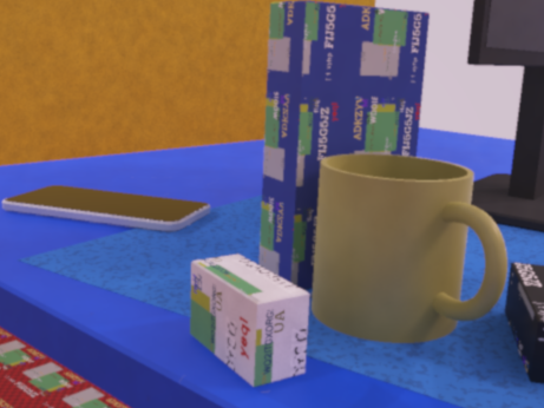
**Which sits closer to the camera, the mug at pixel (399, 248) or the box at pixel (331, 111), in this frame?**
mug

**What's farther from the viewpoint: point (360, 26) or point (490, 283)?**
point (360, 26)

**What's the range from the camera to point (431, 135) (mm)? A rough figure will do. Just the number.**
1210

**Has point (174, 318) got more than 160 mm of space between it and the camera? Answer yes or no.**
Yes.

